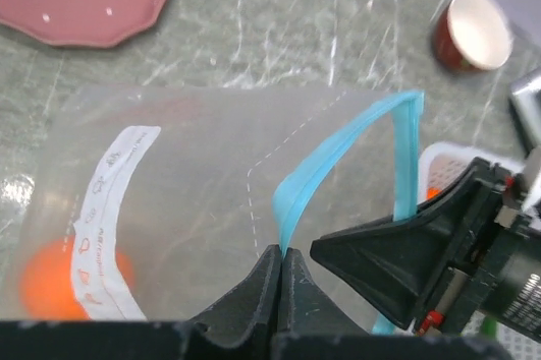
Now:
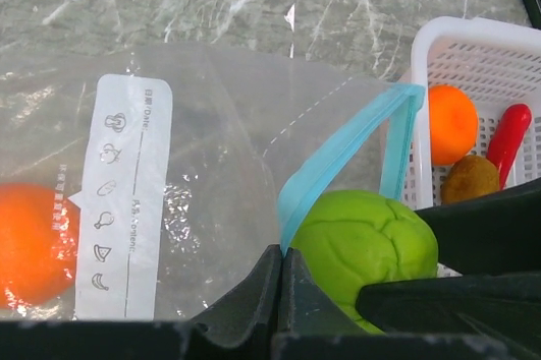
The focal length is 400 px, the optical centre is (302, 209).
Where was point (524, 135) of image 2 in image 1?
hidden
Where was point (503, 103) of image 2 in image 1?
hidden
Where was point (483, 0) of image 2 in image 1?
[489, 137]
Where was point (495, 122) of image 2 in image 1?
hidden
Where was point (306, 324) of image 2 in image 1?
on the gripper
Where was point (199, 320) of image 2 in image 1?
on the gripper
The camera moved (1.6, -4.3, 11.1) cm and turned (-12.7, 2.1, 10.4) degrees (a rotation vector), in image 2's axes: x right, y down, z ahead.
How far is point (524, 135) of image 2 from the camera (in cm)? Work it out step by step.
Same point in image 1: hidden, so can't triangulate
Depth ~ 45.3 cm
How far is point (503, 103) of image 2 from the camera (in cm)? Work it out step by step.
Same point in image 1: hidden, so can't triangulate
Depth ~ 44.5 cm
